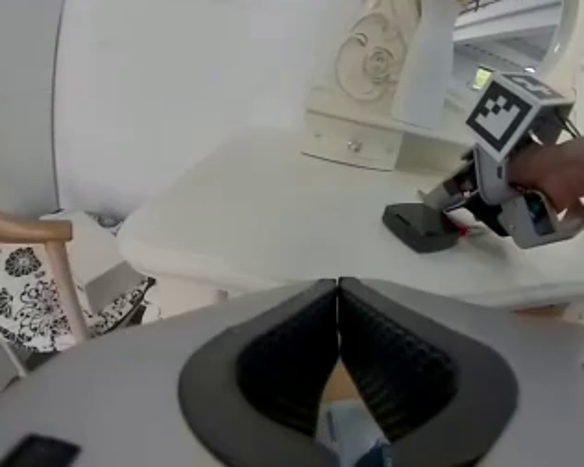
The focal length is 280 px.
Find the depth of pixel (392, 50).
43.2 cm
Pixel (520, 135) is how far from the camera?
17.7 cm
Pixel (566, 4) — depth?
32.5 cm
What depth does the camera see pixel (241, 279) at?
21.2 cm
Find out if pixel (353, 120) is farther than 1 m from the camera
no
